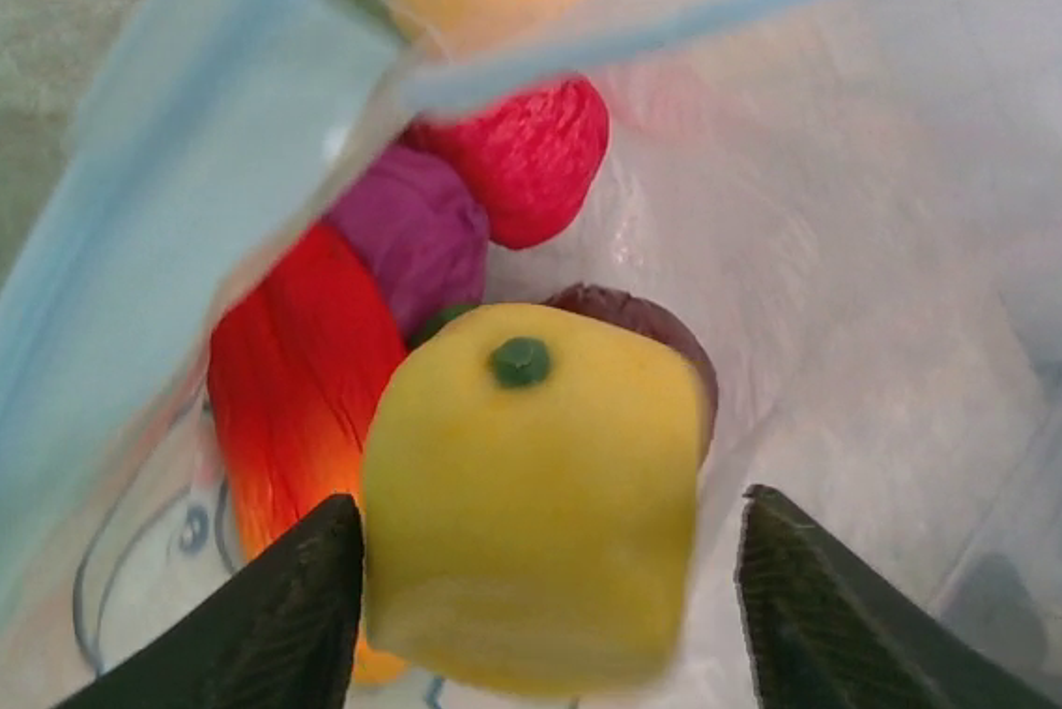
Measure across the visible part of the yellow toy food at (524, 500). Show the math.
True size ≈ 4.5 cm
Edges: (362, 478), (695, 523)
Apparent size = √((695 − 362)² + (523 − 478)²) = 336 px
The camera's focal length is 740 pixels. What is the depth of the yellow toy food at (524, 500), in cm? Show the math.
Distance = focal length × true size ÷ apparent size = 740 × 4.5 ÷ 336 = 9.9 cm
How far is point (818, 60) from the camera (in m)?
0.46
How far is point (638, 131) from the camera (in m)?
0.36
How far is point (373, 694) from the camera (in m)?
0.24
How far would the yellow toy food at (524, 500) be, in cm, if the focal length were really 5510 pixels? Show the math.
Distance = focal length × true size ÷ apparent size = 5510 × 4.5 ÷ 336 = 73.8 cm
